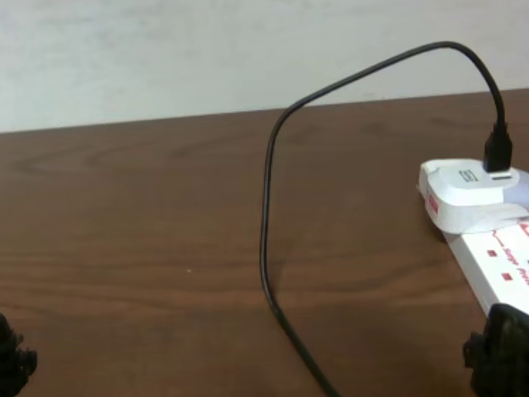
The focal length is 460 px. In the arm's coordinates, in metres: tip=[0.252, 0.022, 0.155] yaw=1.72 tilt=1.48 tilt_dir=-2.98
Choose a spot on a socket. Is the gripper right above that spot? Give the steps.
Socket: pixel (522, 272)
Spot straight below the gripper: below the image
Gap right in the image: about 0.163 m
Gap up in the image: about 0.165 m
Image right, in the arm's axes = (cos(yaw), sin(yaw)) = (cos(1.72), sin(1.72)) = (-0.149, 0.989)
Image up, in the arm's axes = (-sin(yaw), cos(yaw)) = (-0.989, -0.149)
Move = gap right * image right + gap up * image up = 0.163 * (-0.149, 0.989) + 0.165 * (-0.989, -0.149) = (-0.187, 0.137) m
Goal = tip + move = (0.252, 0.022) + (-0.187, 0.137) = (0.065, 0.159) m
Distance to move = sqrt((-0.187)^2 + 0.137^2) = 0.232 m
Lined up (within 0.02 m)? 0.232 >= 0.02, so no
